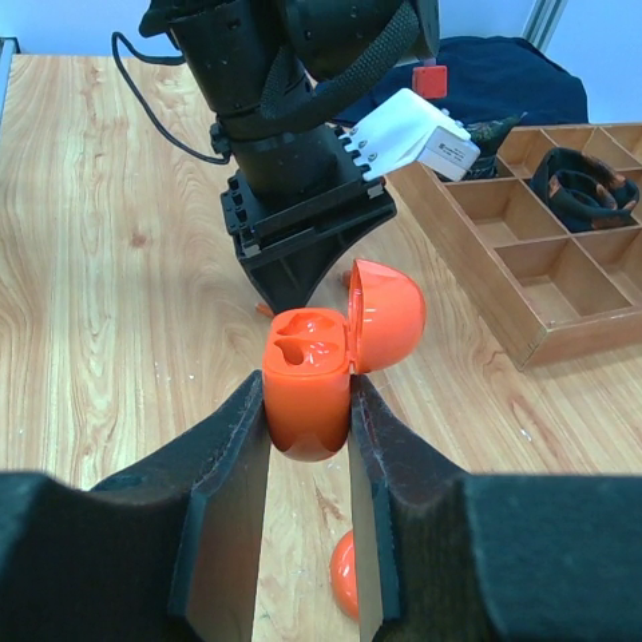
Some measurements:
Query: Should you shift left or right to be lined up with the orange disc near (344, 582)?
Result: right
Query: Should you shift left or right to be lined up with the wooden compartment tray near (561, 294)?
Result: right
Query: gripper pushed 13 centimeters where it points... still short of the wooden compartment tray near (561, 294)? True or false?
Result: true
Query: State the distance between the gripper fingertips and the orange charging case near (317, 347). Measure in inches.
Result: approx. 1.1 inches
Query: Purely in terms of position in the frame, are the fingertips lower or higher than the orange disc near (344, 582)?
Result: higher
